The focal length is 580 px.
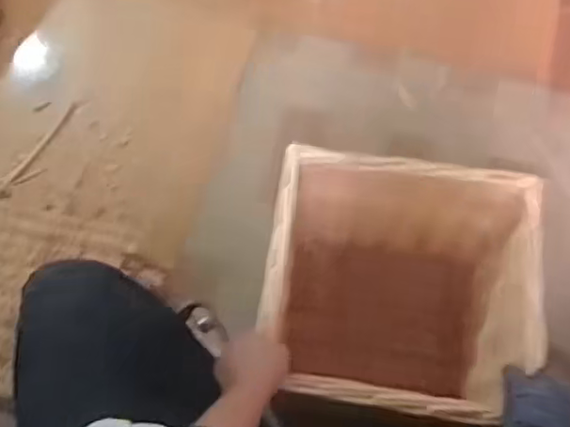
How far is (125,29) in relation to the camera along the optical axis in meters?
1.14

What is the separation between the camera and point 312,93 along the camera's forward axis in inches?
46.91

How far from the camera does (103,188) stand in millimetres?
1030

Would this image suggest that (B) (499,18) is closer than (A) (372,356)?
No

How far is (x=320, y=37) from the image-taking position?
3.825 feet

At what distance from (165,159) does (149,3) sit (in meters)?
0.33

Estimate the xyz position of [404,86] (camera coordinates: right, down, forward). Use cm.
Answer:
(23.9, -25.4, 114.7)

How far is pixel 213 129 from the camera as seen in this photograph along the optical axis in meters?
1.17

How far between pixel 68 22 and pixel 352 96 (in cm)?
58.0

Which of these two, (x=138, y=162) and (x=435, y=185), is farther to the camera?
(x=138, y=162)

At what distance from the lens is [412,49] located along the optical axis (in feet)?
3.72

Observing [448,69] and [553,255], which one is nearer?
[553,255]

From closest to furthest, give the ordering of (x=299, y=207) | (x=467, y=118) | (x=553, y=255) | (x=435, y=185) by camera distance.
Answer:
(x=435, y=185) → (x=299, y=207) → (x=553, y=255) → (x=467, y=118)

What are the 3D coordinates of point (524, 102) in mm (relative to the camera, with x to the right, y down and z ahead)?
(443, -205, 1059)

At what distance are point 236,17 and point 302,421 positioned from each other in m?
0.79

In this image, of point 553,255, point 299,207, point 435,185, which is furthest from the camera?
point 553,255

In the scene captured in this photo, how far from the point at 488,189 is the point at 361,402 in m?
0.31

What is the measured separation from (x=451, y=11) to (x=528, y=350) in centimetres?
70.8

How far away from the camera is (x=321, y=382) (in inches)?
24.49

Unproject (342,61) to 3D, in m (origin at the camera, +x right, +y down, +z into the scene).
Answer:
(0.118, -0.309, 1.170)

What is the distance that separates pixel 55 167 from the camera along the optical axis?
1055 millimetres

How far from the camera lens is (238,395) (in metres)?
0.54

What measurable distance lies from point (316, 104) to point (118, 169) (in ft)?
1.37
